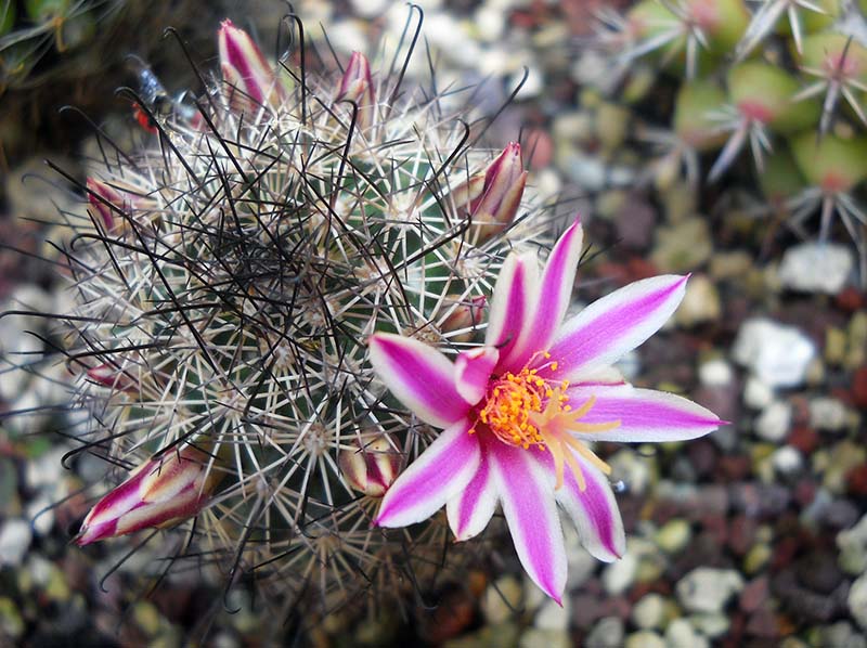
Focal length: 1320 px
Between the pink cactus flower and pixel [833, 39], what's closest to the camera? -> the pink cactus flower
Between pixel [738, 11] and the cactus flower bud at [154, 495], what's closest to the camera? -> the cactus flower bud at [154, 495]
Between pixel [850, 30] and pixel [352, 158], what's closest to the camera? -> pixel [352, 158]
How far away from the viewer does the flower center sit? -> approximately 12.3 centimetres
Compute the depth of the pink and white striped petal at [530, 516] in camera coordinates. -> approximately 12.6 centimetres
Distance of the pink and white striped petal at [530, 516] relative to the cactus flower bud at [154, 495]? -> approximately 3.7 centimetres
I want to know how far the pink cactus flower at [534, 411] is from the flower center at [541, 419]. -> approximately 0.3 centimetres
